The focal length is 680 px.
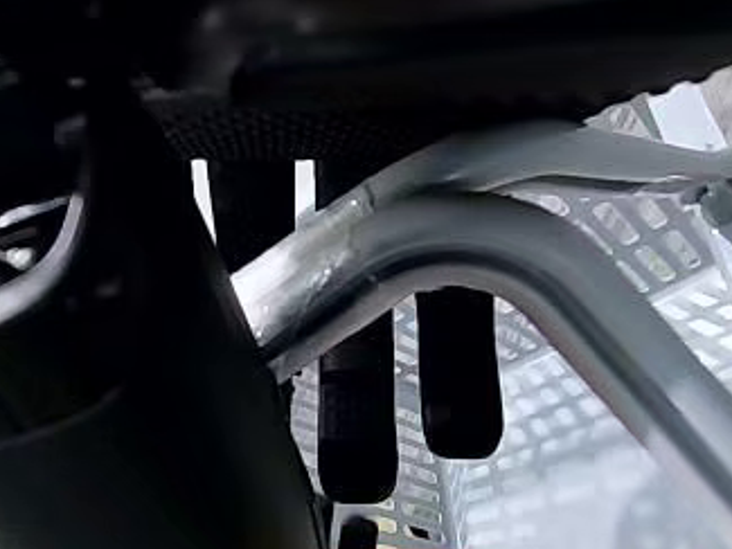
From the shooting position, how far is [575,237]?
83 millimetres

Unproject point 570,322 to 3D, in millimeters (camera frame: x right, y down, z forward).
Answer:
(24, 6, 82)

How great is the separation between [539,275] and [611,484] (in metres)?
0.330

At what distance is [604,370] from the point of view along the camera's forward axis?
84 millimetres

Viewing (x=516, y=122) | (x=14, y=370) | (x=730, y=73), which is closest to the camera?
(x=14, y=370)

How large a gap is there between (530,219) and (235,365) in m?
0.038

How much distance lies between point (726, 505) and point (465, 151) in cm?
5.9

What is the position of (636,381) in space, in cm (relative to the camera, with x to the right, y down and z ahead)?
(3.3, 1.3, 8.5)

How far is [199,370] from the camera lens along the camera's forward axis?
0.063m

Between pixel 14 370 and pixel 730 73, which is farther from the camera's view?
pixel 730 73

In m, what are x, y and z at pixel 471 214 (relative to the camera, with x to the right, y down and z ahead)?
(0.012, -0.007, 0.080)

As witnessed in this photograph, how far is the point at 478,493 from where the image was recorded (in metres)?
0.437

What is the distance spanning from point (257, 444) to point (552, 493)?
0.367m

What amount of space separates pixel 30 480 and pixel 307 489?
0.116 feet

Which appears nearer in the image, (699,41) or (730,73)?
(699,41)

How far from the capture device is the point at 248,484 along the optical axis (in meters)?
0.071

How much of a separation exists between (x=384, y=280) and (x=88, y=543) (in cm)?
4.4

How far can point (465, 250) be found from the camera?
0.080 m

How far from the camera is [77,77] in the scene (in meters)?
0.056

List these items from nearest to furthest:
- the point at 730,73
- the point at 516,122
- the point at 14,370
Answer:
the point at 14,370
the point at 516,122
the point at 730,73

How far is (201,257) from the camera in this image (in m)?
0.065

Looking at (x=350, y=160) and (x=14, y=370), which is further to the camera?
(x=350, y=160)

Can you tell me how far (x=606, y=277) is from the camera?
8.4 cm
